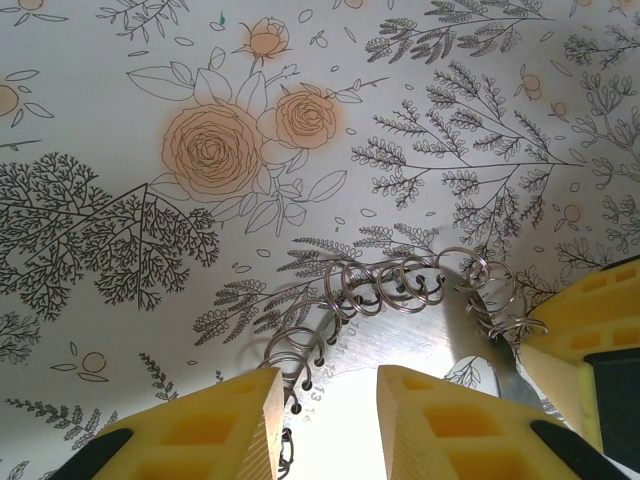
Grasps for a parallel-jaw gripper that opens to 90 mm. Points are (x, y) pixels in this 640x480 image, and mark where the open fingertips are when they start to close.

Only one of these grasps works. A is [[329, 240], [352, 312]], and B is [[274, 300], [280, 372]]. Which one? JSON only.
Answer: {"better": "B", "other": "misses"}

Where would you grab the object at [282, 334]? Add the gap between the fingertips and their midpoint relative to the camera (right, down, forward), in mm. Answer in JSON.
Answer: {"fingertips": [[286, 297], [298, 369]], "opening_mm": 28, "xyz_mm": [-12, 36, 152]}

